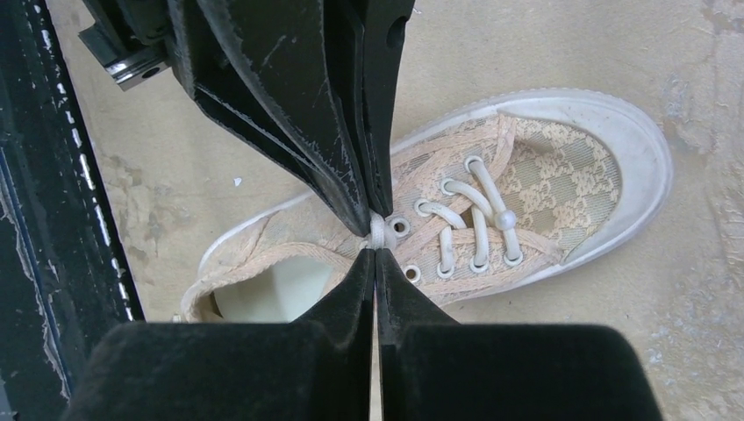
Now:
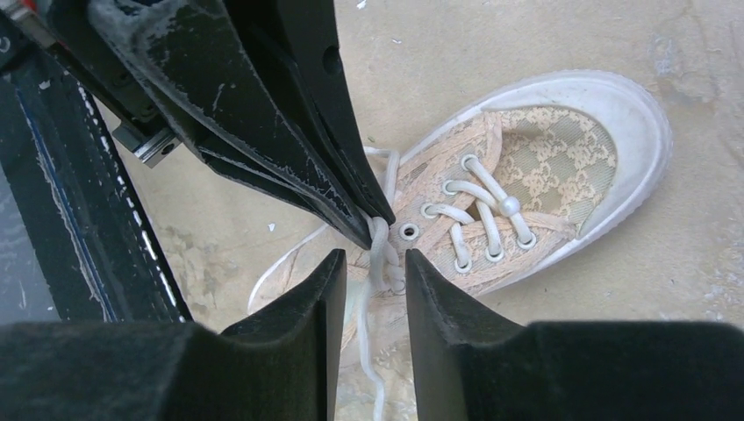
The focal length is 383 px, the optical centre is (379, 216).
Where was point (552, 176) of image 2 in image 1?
[550, 196]
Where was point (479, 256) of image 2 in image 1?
[463, 264]
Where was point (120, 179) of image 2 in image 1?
[61, 87]
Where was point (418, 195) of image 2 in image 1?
[415, 188]
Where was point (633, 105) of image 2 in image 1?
[649, 145]
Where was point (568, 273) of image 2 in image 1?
[535, 290]
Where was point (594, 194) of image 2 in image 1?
[589, 224]
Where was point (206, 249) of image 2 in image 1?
[156, 190]
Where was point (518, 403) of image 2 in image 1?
on the gripper
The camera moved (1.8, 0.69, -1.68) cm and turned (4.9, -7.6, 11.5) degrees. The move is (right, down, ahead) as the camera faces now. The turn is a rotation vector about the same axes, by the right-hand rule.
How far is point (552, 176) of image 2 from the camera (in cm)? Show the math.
Same point in image 1: (550, 196)
Lens distortion: small
With the camera's turn undone = (550, 196) rotated by (-4.9, 7.6, -11.5) degrees = (609, 187)
Disparity in x = 609 - 552 = 57 px
Pixels from centre = 609 - 379 = 230 px
Depth = (focal length · move right - pixels from centre · move ahead) / disparity = (383 · 1.8 - 230 · (-1.68)) / 57 = (689.4 - (-386.4)) / 57 = 1075.8 / 57 = 18.9 cm
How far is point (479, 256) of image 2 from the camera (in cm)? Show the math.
Same point in image 1: (463, 264)
Lens distortion: small
With the camera's turn undone = (463, 264) rotated by (-4.9, 7.6, -11.5) degrees = (531, 276)
Disparity in x = 531 - 479 = 52 px
Pixels from centre = 531 - 379 = 152 px
Depth = (focal length · move right - pixels from centre · move ahead) / disparity = (383 · 1.8 - 152 · (-1.68)) / 52 = (689.4 - (-255.36)) / 52 = 944.76 / 52 = 18.2 cm
